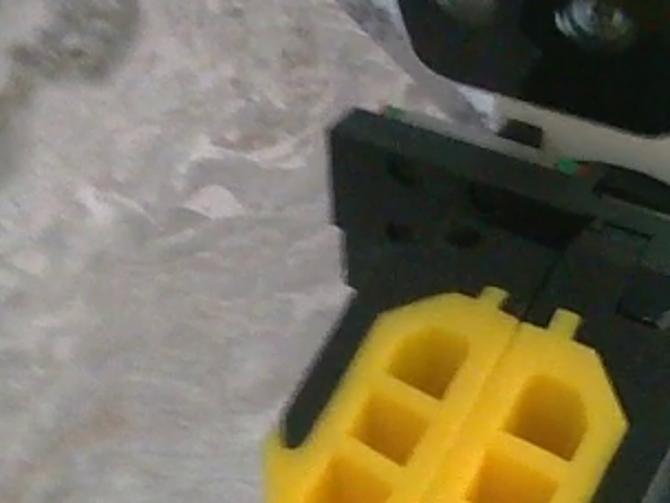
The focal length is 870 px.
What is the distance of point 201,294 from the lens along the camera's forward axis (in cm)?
40.6

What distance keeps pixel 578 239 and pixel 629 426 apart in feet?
0.100

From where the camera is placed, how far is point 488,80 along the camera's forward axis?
0.127 m

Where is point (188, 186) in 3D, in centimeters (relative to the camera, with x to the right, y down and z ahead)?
(-7.4, -3.2, 43.2)

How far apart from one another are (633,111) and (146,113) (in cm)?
35.1

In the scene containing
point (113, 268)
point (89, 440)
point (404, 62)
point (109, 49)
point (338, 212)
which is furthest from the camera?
point (404, 62)

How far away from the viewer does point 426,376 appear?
0.133 metres

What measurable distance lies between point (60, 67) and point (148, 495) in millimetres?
206

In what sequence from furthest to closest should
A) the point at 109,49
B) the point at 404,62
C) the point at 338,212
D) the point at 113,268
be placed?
the point at 404,62, the point at 109,49, the point at 113,268, the point at 338,212

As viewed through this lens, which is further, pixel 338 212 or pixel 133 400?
pixel 133 400

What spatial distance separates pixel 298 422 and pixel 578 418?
1.56 inches

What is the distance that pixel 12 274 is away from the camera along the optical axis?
34.6 cm

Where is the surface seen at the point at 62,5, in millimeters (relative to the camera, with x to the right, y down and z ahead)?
(-137, -123, 431)

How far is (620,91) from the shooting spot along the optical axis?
11.4 centimetres

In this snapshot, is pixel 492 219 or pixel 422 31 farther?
pixel 492 219

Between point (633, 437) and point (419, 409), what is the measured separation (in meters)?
0.029

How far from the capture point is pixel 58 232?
36.9 cm

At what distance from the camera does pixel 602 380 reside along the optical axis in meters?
0.119

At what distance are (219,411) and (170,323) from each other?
0.045 m

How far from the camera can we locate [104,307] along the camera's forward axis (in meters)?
0.368

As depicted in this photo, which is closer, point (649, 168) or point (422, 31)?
point (422, 31)

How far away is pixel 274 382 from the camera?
41.1 cm

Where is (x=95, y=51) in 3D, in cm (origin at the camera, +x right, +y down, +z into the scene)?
(-12.0, -10.0, 43.1)
